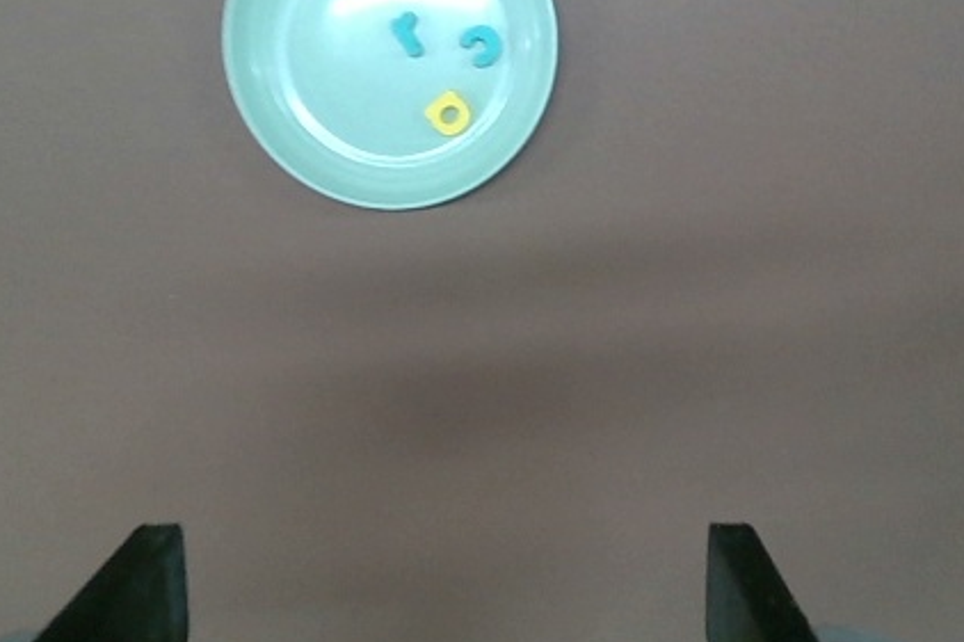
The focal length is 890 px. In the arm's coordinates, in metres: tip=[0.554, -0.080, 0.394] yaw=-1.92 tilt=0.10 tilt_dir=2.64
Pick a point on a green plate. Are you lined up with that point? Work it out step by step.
Green plate: at (389, 10)
Going straight down, the gripper lands at: (498, 188)
Error right in the image ≈ -0.063 m
Error up in the image ≈ 0.111 m
Image right, in the arm's axes = (cos(yaw), sin(yaw)) = (cos(-1.92), sin(-1.92)) = (-0.342, -0.940)
Image up, in the arm's axes = (-sin(yaw), cos(yaw)) = (0.940, -0.342)
Move = error right * image right + error up * image up = -0.063 * (-0.342, -0.940) + 0.111 * (0.940, -0.342) = (0.126, 0.021) m
Target = tip + move = (0.554, -0.080) + (0.126, 0.021) = (0.680, -0.059) m
Distance to move = sqrt(0.126^2 + 0.021^2) = 0.128 m
Lined up (within 0.02 m)? 0.128 >= 0.02, so no
